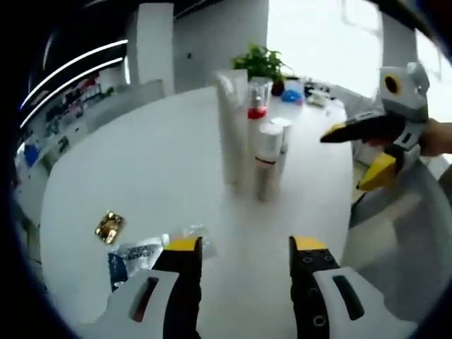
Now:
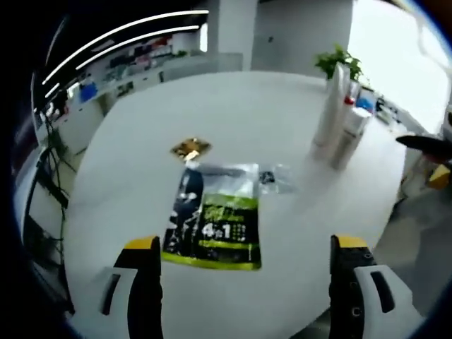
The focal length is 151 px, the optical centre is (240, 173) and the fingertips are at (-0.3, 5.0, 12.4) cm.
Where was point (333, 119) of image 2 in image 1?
[238, 147]
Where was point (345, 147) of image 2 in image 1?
[264, 178]
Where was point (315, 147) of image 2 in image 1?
[229, 187]
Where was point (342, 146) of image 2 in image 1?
[261, 178]
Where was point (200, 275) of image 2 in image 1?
out of view
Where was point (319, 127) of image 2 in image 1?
[224, 162]
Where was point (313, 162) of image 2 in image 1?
[232, 205]
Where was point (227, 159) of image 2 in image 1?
[142, 232]
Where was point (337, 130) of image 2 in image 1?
[248, 156]
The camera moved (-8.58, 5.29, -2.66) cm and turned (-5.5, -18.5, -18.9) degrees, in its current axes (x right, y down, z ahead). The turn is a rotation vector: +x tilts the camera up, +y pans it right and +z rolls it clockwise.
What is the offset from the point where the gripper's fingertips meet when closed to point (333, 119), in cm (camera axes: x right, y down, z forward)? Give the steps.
Match in image 1: (238, 147)
Lens distortion: too large to triangulate
Estimated depth ≈ 20.7 cm
Right of the camera ≈ 15.7 cm
Down from the camera ≈ -9.1 cm
Offset = (right, down, depth) - fingertips = (15.7, -9.1, 20.7) - (-0.3, 5.0, 12.4) = (16.0, -14.1, 8.3) cm
If I closed now, would that point be between the fingertips? no
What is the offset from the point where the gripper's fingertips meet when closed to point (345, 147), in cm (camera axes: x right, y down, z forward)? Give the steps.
Match in image 1: (264, 178)
Lens distortion: too large to triangulate
Estimated depth ≈ 21.3 cm
Right of the camera ≈ 18.1 cm
Down from the camera ≈ -4.6 cm
Offset = (right, down, depth) - fingertips = (18.1, -4.6, 21.3) - (-0.3, 5.0, 12.4) = (18.4, -9.6, 8.9) cm
If I closed now, would that point be between the fingertips? no
